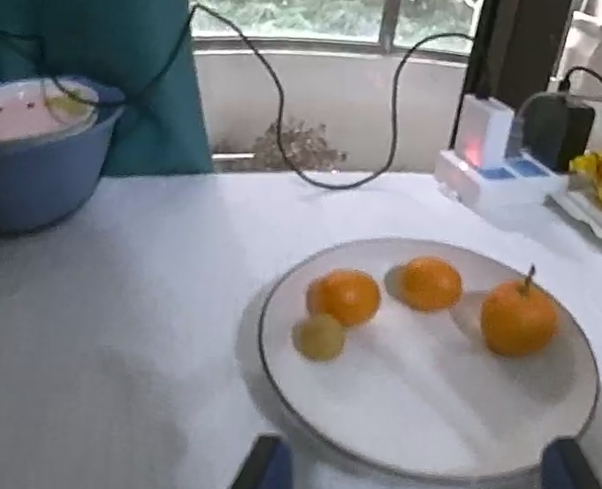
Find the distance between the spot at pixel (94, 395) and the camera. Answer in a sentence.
The spot at pixel (94, 395) is at a depth of 25.4 cm.

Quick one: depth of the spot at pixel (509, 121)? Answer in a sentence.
The spot at pixel (509, 121) appears at a camera distance of 43.6 cm.

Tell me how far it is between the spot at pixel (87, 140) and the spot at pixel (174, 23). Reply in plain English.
Straight-line distance, the spot at pixel (87, 140) to the spot at pixel (174, 23): 10.6 cm.

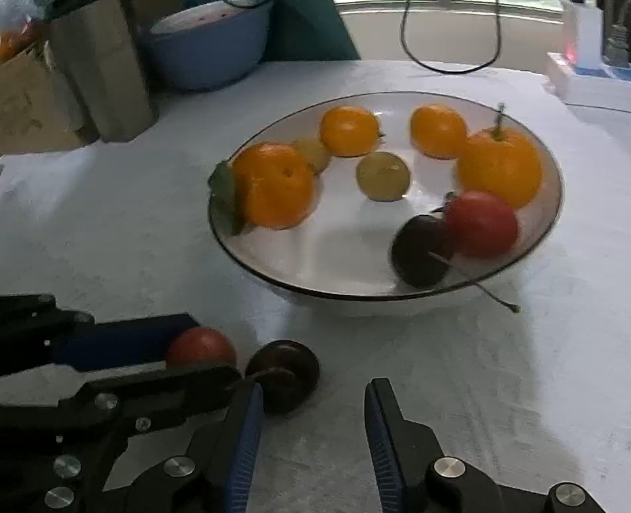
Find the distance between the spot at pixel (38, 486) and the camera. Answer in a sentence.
The spot at pixel (38, 486) is at a depth of 6.3 cm.

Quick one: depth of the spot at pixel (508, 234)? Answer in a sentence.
The spot at pixel (508, 234) appears at a camera distance of 15.5 cm.

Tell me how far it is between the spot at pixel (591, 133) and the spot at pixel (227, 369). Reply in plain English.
Straight-line distance, the spot at pixel (591, 133) to the spot at pixel (227, 369): 28.9 cm.

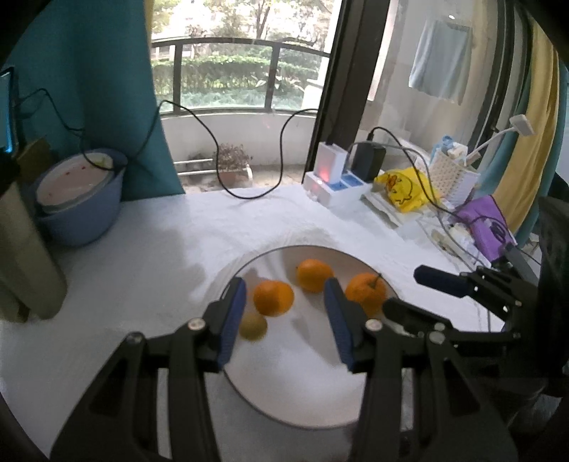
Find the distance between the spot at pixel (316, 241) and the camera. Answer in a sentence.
The spot at pixel (316, 241) is at a depth of 28.1 cm.

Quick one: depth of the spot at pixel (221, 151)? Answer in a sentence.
The spot at pixel (221, 151) appears at a camera distance of 150.1 cm.

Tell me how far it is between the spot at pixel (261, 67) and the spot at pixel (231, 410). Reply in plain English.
Straight-line distance, the spot at pixel (261, 67) to the spot at pixel (231, 410): 194.1 cm.

